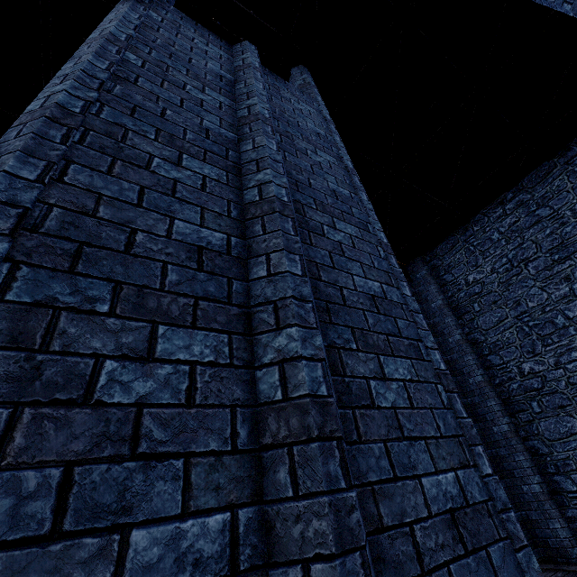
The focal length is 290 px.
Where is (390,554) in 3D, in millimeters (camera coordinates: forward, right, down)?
(1329, 471, 1223)

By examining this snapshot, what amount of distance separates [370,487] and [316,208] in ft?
7.54

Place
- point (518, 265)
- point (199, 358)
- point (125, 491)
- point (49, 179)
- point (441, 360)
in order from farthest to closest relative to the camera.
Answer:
point (518, 265) > point (441, 360) > point (49, 179) > point (199, 358) > point (125, 491)

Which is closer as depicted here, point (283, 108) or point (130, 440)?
point (130, 440)

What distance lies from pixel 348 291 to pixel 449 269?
1095 centimetres

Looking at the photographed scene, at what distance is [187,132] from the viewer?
243 centimetres

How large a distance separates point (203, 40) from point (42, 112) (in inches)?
127

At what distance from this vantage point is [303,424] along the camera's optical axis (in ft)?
4.23

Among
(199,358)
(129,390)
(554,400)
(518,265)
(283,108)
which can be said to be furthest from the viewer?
(518,265)

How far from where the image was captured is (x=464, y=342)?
1022 cm

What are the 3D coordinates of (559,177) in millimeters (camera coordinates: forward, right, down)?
(9062, 8510, -3498)

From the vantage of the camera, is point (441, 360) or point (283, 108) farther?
point (283, 108)

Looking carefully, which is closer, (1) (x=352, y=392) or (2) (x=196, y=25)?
(1) (x=352, y=392)

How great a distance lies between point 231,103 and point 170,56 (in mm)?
764

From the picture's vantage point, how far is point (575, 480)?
741 cm

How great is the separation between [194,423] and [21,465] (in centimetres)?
53

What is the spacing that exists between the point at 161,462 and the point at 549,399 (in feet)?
35.7

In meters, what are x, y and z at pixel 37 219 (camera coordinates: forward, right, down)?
(1.34, -1.17, -0.32)

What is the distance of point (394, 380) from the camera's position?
2.03m

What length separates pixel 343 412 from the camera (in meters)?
1.64

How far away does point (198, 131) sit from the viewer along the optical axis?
8.31 feet

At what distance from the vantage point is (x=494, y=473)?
201cm

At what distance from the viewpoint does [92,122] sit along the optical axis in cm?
190
